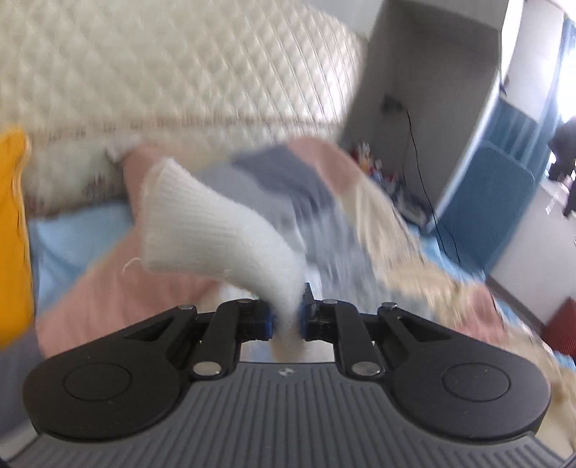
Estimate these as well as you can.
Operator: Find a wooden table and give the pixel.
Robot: Not visible
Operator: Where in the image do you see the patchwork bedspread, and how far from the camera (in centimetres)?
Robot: x=108, y=288, 26 cm
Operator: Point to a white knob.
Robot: White knob not visible
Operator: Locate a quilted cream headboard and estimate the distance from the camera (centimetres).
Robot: x=162, y=65, 41 cm
